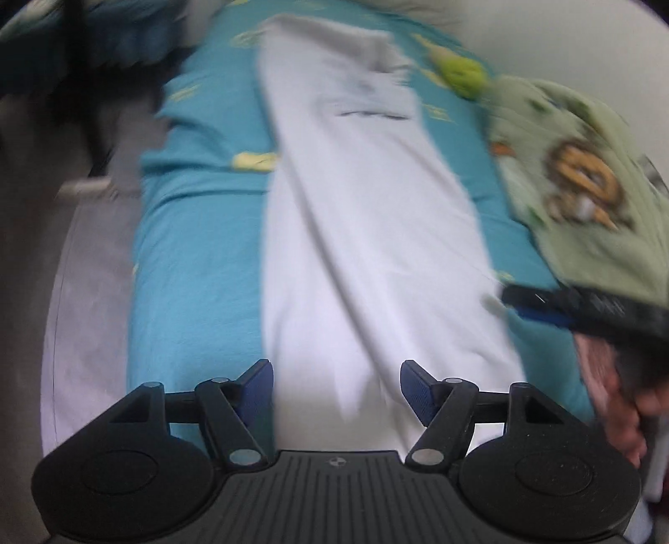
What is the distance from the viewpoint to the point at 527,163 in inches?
17.14

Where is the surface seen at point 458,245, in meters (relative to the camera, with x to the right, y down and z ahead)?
(0.117, -0.046, 0.286)

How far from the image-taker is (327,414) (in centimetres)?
20.0

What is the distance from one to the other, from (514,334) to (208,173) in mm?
341

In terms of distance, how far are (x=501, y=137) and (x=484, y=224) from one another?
10.23 inches

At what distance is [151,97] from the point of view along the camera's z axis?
0.753 metres

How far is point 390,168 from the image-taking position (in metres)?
0.307

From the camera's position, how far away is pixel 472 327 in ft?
0.811

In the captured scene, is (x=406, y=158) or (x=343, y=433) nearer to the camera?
(x=343, y=433)

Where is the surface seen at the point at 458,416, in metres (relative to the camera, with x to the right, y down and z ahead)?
(0.033, 0.034, 0.077)

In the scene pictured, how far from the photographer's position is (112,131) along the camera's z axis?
665 millimetres

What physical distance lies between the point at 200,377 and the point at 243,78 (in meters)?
0.371

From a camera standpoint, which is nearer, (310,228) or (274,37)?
(310,228)

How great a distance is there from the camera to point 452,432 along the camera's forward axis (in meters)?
0.069

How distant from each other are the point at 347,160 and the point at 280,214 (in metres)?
0.101

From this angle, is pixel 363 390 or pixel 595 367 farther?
pixel 595 367

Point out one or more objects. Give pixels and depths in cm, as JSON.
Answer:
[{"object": "teal bed sheet", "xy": [197, 260], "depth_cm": 22.5}, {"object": "white garment", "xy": [368, 234], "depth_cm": 26.0}, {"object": "yellow-green plush toy", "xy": [464, 75], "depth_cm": 55.3}]

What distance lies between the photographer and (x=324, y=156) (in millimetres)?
293
